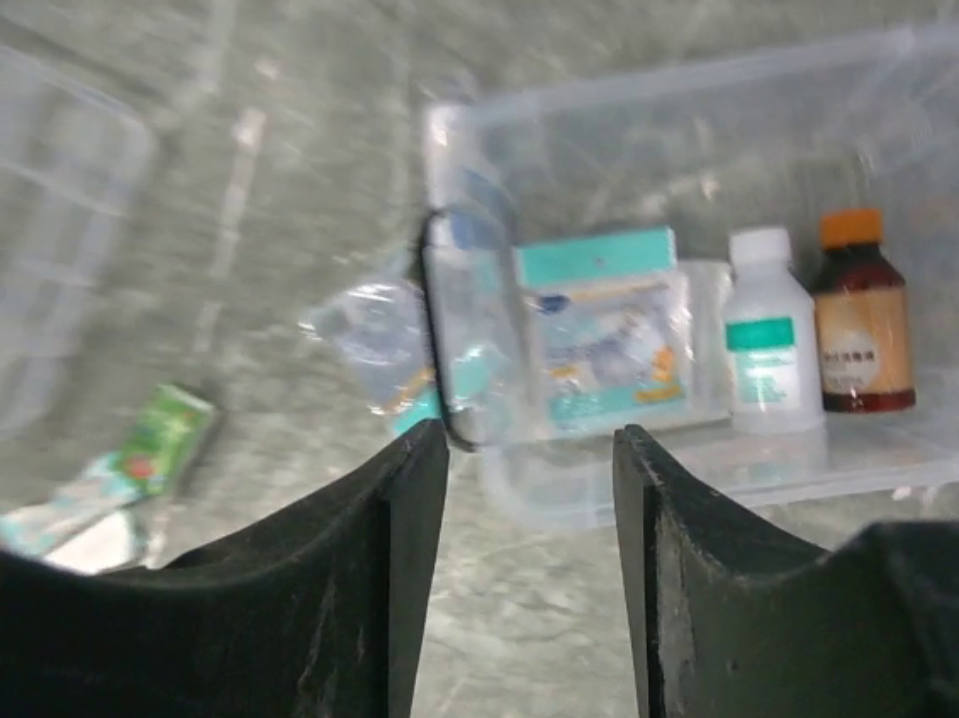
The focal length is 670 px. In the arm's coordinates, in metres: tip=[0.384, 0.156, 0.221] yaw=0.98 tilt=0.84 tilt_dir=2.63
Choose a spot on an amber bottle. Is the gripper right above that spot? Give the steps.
Amber bottle: at (861, 316)
Spot straight below the gripper: (580, 369)
Gap right in the picture ≈ 0.134 m
Gap up in the picture ≈ 0.028 m
Picture right, in the arm's axes = (cos(yaw), sin(yaw)) = (cos(0.98), sin(0.98)) = (0.557, 0.830)
Picture up, in the arm's axes = (-sin(yaw), cos(yaw)) = (-0.830, 0.557)
Move = gap right × picture right + gap up × picture up = 0.134 × (0.557, 0.830) + 0.028 × (-0.830, 0.557) = (0.051, 0.127) m
New position = tip + move = (0.384, 0.156) + (0.051, 0.127) = (0.435, 0.283) m
Distance to move = √(0.051² + 0.127²) = 0.137 m
Lined up (within 0.02 m)? 0.137 ≥ 0.02, so no
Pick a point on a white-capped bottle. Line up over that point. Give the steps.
White-capped bottle: at (771, 342)
Spot straight below the gripper: (580, 369)
Gap right in the picture ≈ 0.091 m
Gap up in the picture ≈ 0.015 m
Picture right, in the arm's axes = (cos(yaw), sin(yaw)) = (cos(0.98), sin(0.98)) = (0.557, 0.830)
Picture up, in the arm's axes = (-sin(yaw), cos(yaw)) = (-0.830, 0.557)
Move = gap right × picture right + gap up × picture up = 0.091 × (0.557, 0.830) + 0.015 × (-0.830, 0.557) = (0.038, 0.084) m
New position = tip + move = (0.384, 0.156) + (0.038, 0.084) = (0.422, 0.240) m
Distance to move = √(0.038² + 0.084²) = 0.092 m
Lined up before moving (within 0.02 m)? 0.092 ≥ 0.02, so no
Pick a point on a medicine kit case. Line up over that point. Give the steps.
Medicine kit case: at (910, 121)
Spot straight below the gripper: (580, 369)
Gap right in the picture ≈ 0.155 m
Gap up in the picture ≈ 0.121 m
Picture right, in the arm's axes = (cos(yaw), sin(yaw)) = (cos(0.98), sin(0.98)) = (0.557, 0.830)
Picture up, in the arm's axes = (-sin(yaw), cos(yaw)) = (-0.830, 0.557)
Move = gap right × picture right + gap up × picture up = 0.155 × (0.557, 0.830) + 0.121 × (-0.830, 0.557) = (-0.014, 0.196) m
New position = tip + move = (0.384, 0.156) + (-0.014, 0.196) = (0.370, 0.352) m
Distance to move = √((-0.014)² + 0.196²) = 0.196 m
Lined up before moving (within 0.02 m)? 0.196 ≥ 0.02, so no
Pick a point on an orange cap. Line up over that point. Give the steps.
Orange cap: at (854, 226)
Spot straight below the gripper: (580, 369)
Gap right in the picture ≈ 0.133 m
Gap up in the picture ≈ 0.072 m
Picture right, in the arm's axes = (cos(yaw), sin(yaw)) = (cos(0.98), sin(0.98)) = (0.557, 0.830)
Picture up, in the arm's axes = (-sin(yaw), cos(yaw)) = (-0.830, 0.557)
Move = gap right × picture right + gap up × picture up = 0.133 × (0.557, 0.830) + 0.072 × (-0.830, 0.557) = (0.014, 0.150) m
New position = tip + move = (0.384, 0.156) + (0.014, 0.150) = (0.398, 0.306) m
Distance to move = √(0.014² + 0.150²) = 0.151 m
Lined up before moving (within 0.02 m)? 0.151 ≥ 0.02, so no
